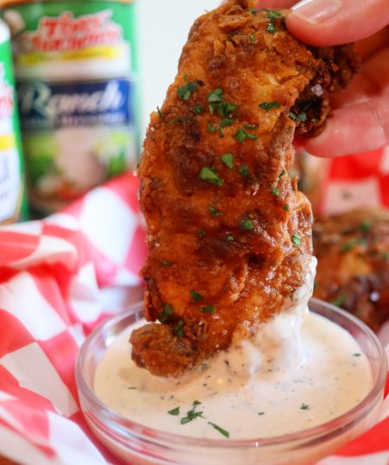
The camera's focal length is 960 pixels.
> Work out how long the creamy white dip near [247, 381] is.
A) 7.2 centimetres B) 5.0 centimetres
A
> What is the distance between the camera and the creamy white dip near [247, 381]?
A) 25.9 centimetres B) 14.0 centimetres C) 88.6 centimetres D) 47.9 centimetres
A
